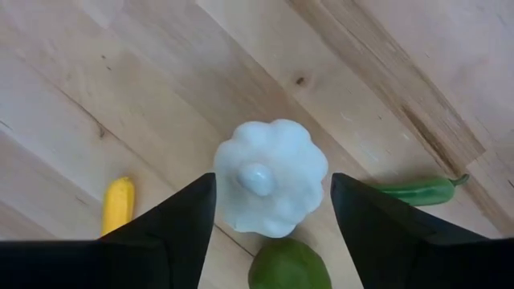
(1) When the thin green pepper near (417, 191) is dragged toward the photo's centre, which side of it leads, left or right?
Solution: Left
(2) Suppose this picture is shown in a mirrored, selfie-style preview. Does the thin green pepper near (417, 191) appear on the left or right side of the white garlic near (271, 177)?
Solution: Left
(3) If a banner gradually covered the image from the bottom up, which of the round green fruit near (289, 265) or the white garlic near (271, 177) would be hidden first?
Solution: The round green fruit
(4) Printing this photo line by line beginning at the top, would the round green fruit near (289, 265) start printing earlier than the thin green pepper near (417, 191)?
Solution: No
